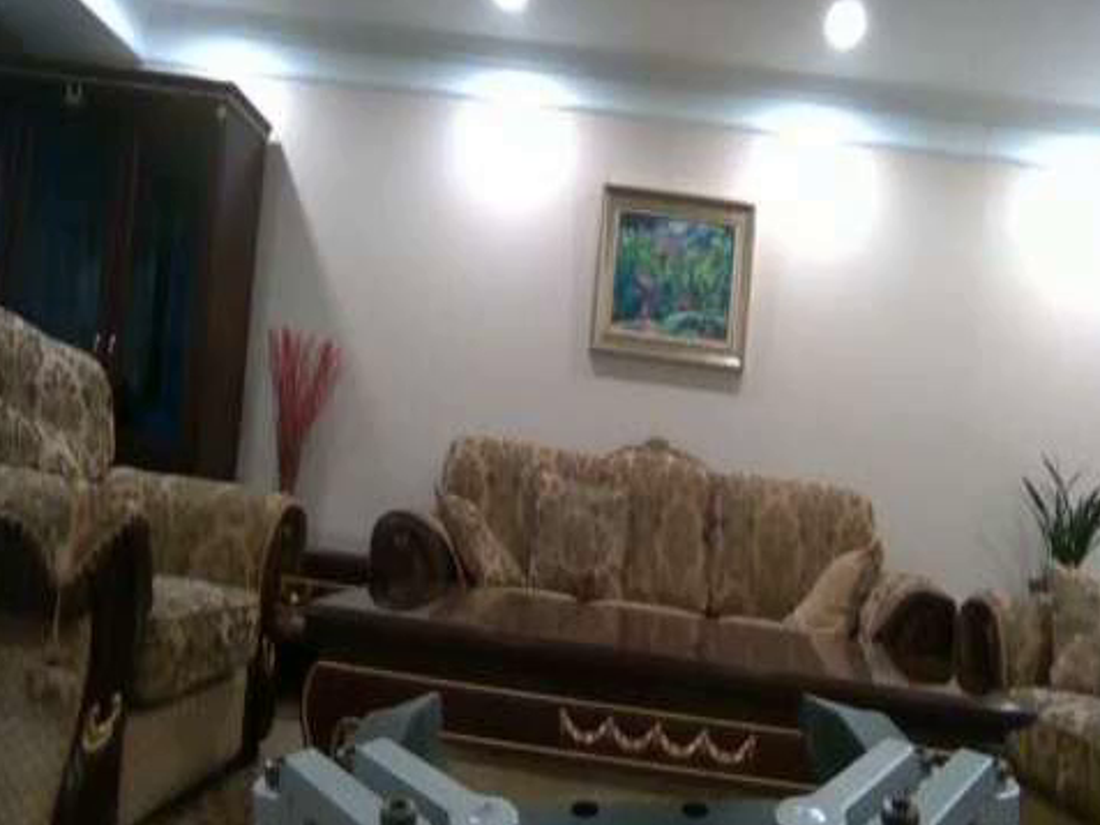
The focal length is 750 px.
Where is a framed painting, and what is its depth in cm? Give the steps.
Position in the image: (669, 277)
Endpoints: (596, 271), (747, 286)
Size in the image = sqrt((747 - 596)^2 + (286 - 271)^2) = 152 px
Real size: about 76.7 cm
Distance = focal length * real size / size in the image = 750 * 76.7 / 152 = 378.5 cm
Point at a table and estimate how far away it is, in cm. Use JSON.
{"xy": [644, 678], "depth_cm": 170.3}
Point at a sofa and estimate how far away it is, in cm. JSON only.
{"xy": [644, 540], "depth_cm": 341.3}
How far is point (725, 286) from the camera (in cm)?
376.7
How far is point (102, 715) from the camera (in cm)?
161.9
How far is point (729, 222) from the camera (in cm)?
377.2
